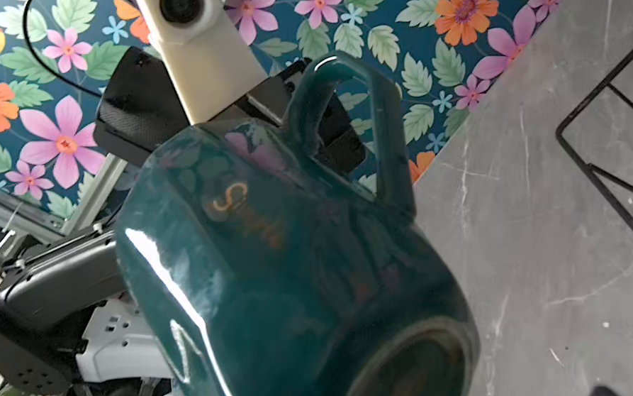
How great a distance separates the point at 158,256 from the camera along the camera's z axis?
141mm

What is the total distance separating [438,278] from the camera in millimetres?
119

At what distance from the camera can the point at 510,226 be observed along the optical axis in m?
0.522

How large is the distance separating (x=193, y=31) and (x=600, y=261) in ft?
1.245

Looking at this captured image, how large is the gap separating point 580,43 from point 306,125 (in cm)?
51.0

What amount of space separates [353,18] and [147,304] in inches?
24.27

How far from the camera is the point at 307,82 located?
0.577 ft

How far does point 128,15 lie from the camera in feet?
2.198

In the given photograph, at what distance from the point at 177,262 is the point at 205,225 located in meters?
0.012

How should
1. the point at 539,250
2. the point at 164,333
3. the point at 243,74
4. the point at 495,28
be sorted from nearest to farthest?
the point at 164,333
the point at 243,74
the point at 539,250
the point at 495,28

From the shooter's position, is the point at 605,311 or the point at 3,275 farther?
the point at 3,275

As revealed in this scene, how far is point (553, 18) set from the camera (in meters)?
0.601

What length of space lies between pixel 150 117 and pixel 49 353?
284 millimetres

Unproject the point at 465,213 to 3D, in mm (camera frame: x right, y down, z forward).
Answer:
(192, 16, 598)

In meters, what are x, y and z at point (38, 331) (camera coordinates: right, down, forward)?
(-0.256, 0.113, 0.489)

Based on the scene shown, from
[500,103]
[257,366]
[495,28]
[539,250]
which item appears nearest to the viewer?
[257,366]

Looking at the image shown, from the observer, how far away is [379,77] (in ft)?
0.512

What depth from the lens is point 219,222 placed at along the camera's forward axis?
13.2 centimetres

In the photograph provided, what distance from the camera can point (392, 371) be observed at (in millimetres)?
116

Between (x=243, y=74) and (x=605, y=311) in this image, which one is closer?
(x=243, y=74)

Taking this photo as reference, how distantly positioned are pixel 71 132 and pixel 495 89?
0.636m

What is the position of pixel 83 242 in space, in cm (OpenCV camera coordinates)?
(-20.0, 3.3, 44.3)
